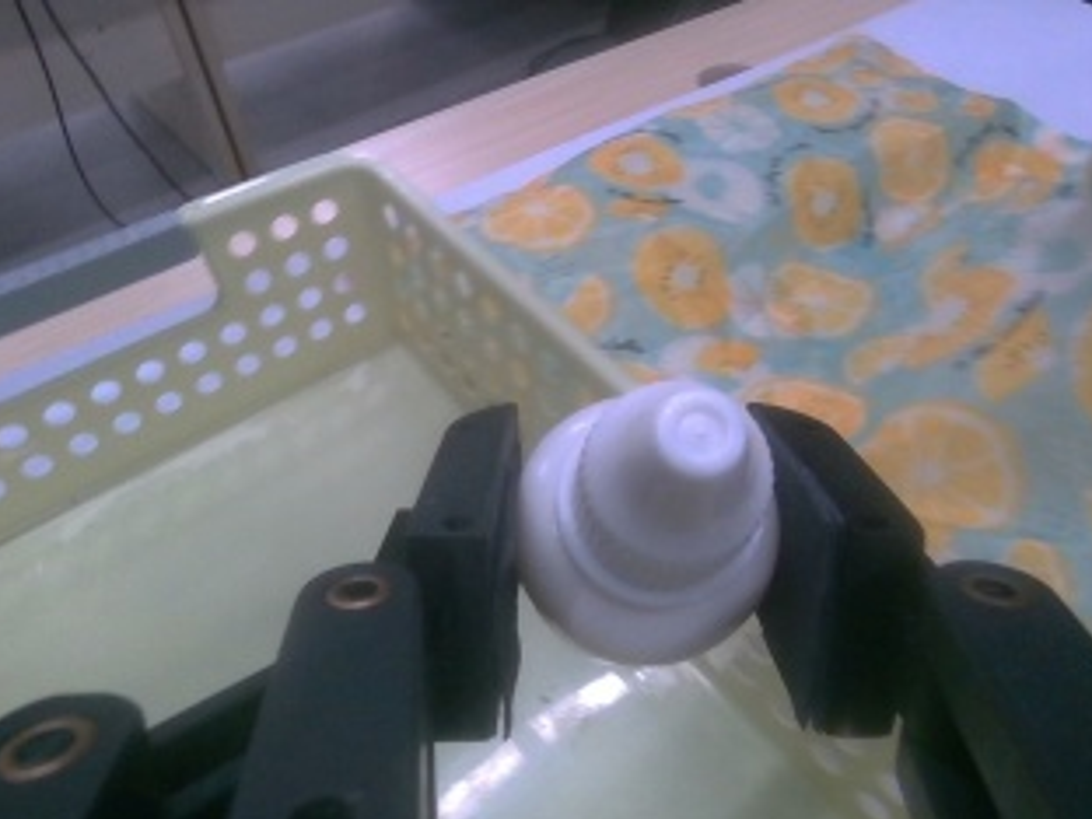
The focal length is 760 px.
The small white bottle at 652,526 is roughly 30 mm across.
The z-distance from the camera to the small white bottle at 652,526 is 78 mm.
